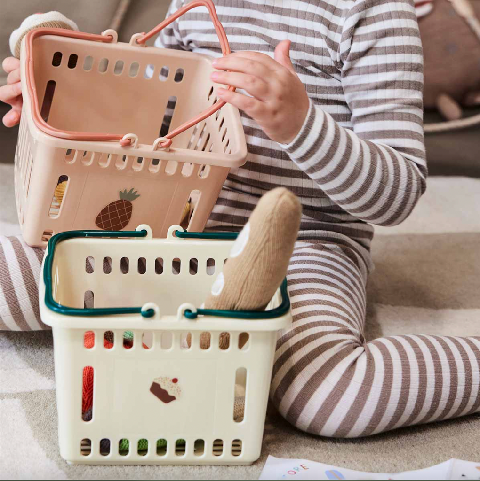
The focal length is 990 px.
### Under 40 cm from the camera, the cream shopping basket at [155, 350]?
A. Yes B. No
B

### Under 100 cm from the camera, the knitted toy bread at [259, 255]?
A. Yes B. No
A

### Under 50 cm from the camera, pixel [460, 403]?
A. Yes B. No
B

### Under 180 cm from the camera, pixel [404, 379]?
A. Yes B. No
A

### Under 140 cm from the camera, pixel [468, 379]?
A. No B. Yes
B

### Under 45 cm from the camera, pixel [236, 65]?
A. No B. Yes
A

